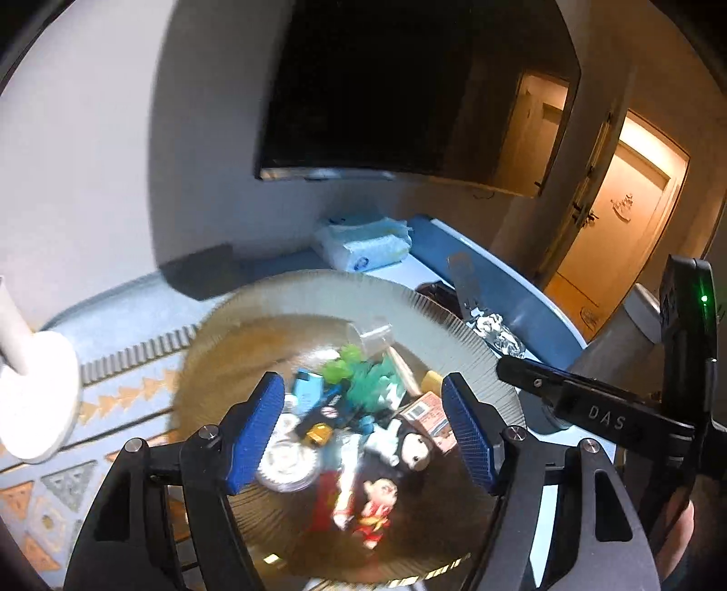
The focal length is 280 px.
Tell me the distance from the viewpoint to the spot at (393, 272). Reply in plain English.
The depth is 44.9 cm.
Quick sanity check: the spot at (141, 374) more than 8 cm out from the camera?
Yes.
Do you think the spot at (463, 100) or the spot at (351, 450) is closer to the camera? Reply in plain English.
The spot at (351, 450), by the look of it.
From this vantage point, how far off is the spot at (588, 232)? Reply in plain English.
It's roughly 260.8 cm from the lens.
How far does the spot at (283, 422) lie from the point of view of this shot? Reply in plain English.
18.9 cm or so.
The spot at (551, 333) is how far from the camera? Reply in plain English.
The spot at (551, 333) sits about 35.2 cm away.
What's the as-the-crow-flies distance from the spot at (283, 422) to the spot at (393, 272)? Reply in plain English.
My estimate is 31.5 cm.
